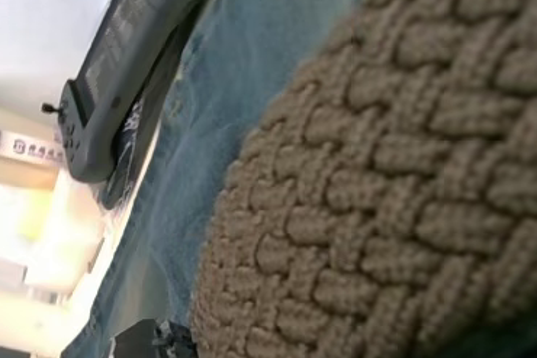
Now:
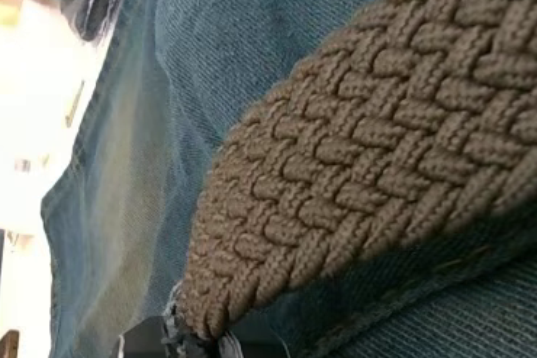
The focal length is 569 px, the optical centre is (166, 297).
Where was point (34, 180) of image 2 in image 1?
[58, 314]
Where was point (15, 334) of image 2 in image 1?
out of view
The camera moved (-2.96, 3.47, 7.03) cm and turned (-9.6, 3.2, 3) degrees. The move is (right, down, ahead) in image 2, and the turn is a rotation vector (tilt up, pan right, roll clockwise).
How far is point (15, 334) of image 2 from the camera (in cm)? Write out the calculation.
In image 1: out of view, so can't triangulate
Estimated depth ≈ 65.8 cm
